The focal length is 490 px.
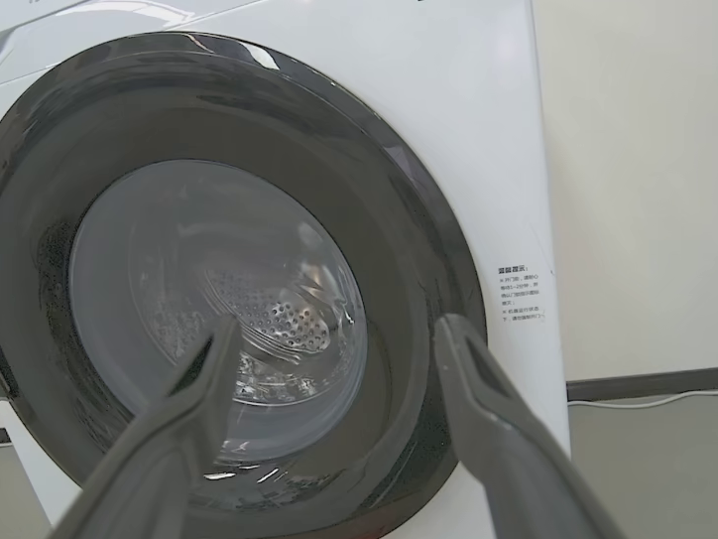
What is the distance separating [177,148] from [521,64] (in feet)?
0.82

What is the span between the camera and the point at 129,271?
17.19 inches

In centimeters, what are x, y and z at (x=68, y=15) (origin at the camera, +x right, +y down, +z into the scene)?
(-21.8, -19.1, 33.8)

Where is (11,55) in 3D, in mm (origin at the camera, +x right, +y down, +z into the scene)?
(-275, -169, 353)

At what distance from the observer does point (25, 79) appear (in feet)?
1.18

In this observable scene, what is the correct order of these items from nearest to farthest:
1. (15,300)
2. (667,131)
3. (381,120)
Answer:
(381,120) < (15,300) < (667,131)

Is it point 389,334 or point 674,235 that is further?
point 674,235

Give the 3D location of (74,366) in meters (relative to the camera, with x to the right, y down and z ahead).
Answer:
(-0.275, 0.095, 0.453)

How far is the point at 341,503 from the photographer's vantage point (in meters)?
0.40

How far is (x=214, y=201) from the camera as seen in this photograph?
39.0 centimetres

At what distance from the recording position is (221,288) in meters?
0.43

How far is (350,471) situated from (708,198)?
0.63 m

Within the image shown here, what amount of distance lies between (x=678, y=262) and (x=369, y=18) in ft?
2.08

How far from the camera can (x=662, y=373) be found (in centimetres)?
79.1

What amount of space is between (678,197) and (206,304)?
2.138 feet

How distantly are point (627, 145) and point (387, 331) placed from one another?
51.7 centimetres

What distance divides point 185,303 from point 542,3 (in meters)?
0.59

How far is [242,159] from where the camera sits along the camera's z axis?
1.138 ft

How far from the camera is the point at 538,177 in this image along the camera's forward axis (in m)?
0.34

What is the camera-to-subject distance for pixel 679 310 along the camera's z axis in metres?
0.75

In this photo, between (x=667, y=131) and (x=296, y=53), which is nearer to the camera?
(x=296, y=53)

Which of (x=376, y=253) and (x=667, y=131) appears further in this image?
(x=667, y=131)

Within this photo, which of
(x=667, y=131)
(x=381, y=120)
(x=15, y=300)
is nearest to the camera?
(x=381, y=120)
